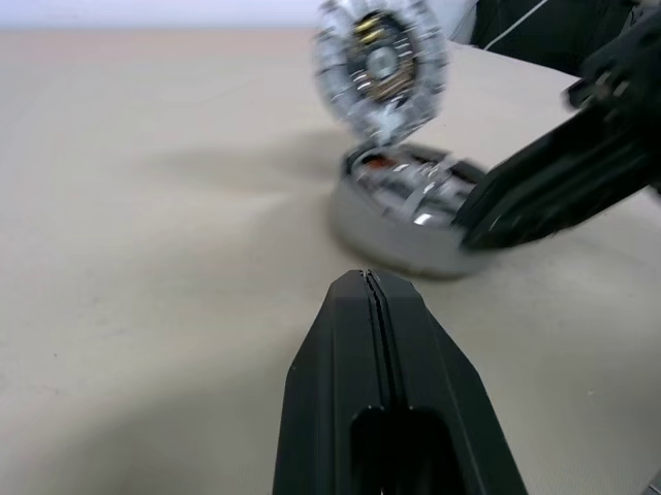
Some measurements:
What depth does the camera see the spot at x=349, y=112 at? [cm] Return JSON.
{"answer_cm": 20.8}
Quick one: depth of the spot at x=235, y=283? [cm] Return JSON.
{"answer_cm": 18.7}
Which is the more distant of the spot at x=454, y=218 and the spot at x=584, y=212? Return JSON.
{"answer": "spot at x=454, y=218"}
At what distance from the camera does the spot at x=462, y=178 appear? [cm] Return JSON.
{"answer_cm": 21.9}
Range to the spot at x=374, y=178? [cm] Return JSON.
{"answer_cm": 21.0}
Report the depth value at the spot at x=621, y=69. [cm] Return JSON.
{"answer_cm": 14.0}
